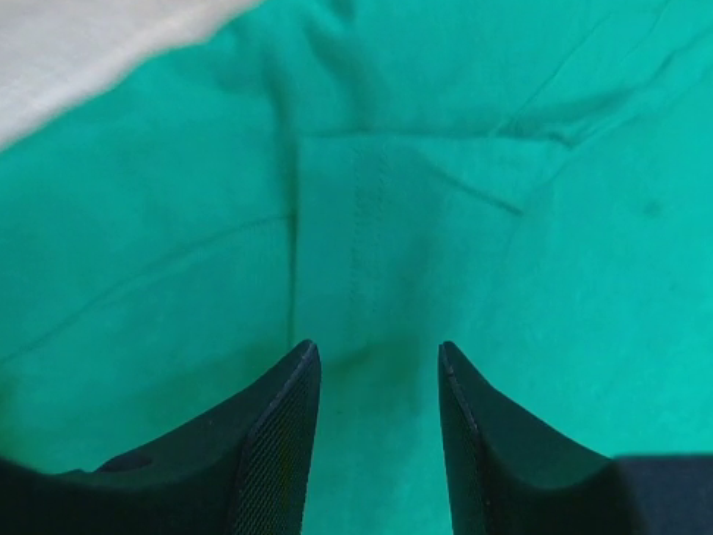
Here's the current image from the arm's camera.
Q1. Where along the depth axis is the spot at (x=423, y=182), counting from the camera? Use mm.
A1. About 172mm.

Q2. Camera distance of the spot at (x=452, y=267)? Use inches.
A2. About 7.0in.

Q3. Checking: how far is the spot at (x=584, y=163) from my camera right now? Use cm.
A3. About 18.3cm.

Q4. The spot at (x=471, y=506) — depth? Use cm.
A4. About 7.7cm.

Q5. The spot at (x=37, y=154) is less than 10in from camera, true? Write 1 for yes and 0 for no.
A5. 1

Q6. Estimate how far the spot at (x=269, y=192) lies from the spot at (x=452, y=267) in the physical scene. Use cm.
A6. About 6.0cm.

